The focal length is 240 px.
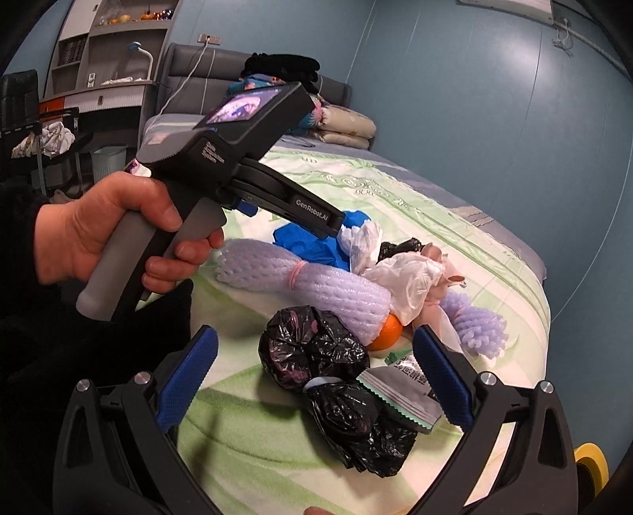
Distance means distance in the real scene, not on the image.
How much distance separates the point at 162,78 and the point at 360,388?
2021 millimetres

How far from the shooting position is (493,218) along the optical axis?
133.6 centimetres

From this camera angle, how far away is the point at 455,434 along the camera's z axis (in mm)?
125

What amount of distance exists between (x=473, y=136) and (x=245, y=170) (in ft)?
6.103

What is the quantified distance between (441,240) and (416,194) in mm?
363

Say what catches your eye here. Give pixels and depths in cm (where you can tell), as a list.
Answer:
- blue bag (313,242)
- tied black plastic bag (328,376): 13.0 cm
- silver snack wrapper (408,390): 12.5 cm
- desk (99,71)

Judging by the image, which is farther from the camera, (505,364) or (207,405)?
(505,364)

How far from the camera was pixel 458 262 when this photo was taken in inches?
16.08

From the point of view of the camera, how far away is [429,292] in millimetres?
190

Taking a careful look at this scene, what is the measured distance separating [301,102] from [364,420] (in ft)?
0.706

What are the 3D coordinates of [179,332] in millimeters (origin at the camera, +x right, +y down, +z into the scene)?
(-95, 52, 144)

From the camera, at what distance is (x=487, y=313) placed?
0.600ft

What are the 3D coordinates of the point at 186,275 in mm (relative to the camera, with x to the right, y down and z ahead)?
(-89, 13, 149)

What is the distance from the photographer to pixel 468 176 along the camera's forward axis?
143.5 centimetres

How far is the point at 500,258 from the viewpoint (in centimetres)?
48.1

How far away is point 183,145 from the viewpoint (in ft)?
0.325

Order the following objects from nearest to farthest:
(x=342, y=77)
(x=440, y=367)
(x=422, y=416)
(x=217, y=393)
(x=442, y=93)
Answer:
(x=440, y=367), (x=422, y=416), (x=217, y=393), (x=442, y=93), (x=342, y=77)

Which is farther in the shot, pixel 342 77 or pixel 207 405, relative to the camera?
pixel 342 77
